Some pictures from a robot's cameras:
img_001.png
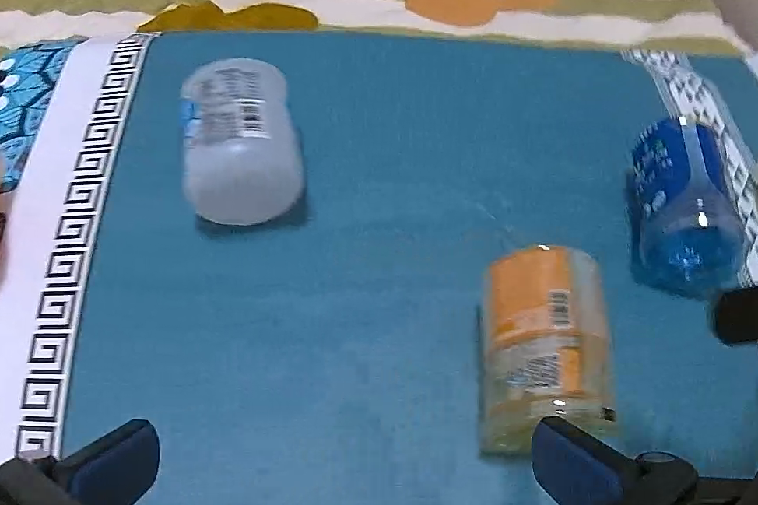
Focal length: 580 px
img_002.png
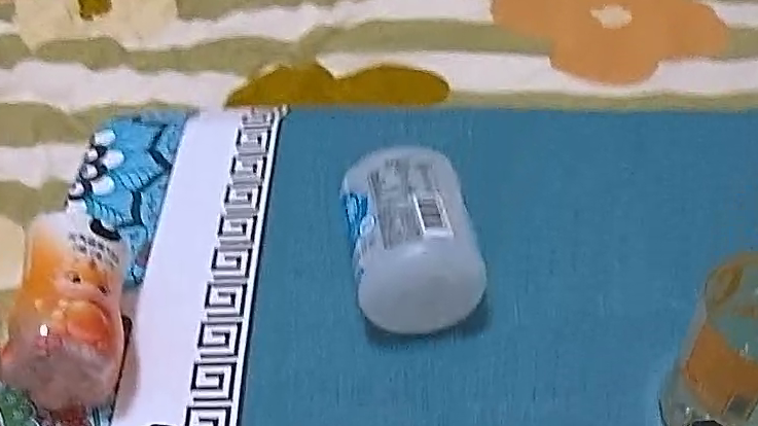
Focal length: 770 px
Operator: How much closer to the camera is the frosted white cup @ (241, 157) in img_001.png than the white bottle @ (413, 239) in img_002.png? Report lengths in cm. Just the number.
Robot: 7.2
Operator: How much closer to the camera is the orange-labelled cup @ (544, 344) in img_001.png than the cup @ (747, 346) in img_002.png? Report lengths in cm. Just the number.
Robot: 5.6
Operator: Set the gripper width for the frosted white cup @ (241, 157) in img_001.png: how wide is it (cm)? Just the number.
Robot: 5.8
